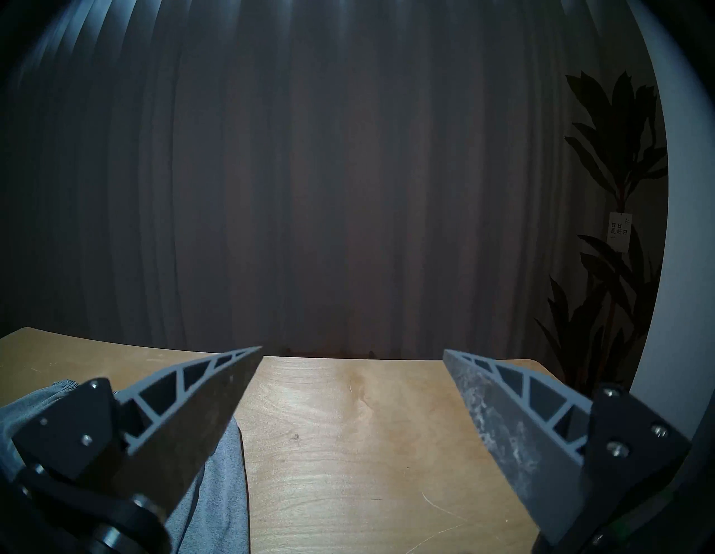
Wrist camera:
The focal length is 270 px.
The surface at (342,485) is 0 millimetres above the work surface.
